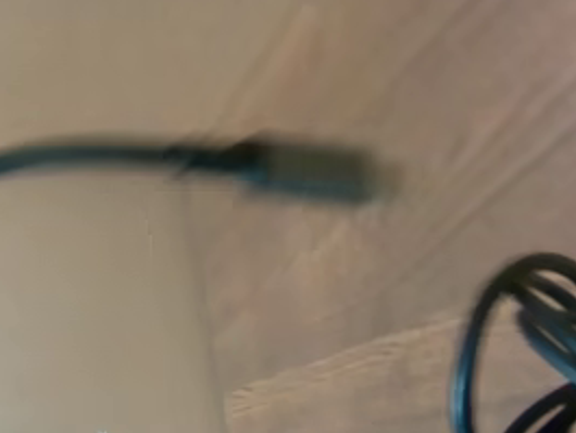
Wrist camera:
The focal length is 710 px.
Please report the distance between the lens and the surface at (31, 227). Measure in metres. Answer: 1.084 metres
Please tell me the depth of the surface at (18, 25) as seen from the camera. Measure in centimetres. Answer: 71.6 centimetres
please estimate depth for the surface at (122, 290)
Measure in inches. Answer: 43.6 inches
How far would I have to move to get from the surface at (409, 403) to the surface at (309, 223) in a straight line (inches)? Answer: 9.2 inches
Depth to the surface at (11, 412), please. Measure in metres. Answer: 0.979 metres
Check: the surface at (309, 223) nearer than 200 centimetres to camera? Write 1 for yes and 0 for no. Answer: 1
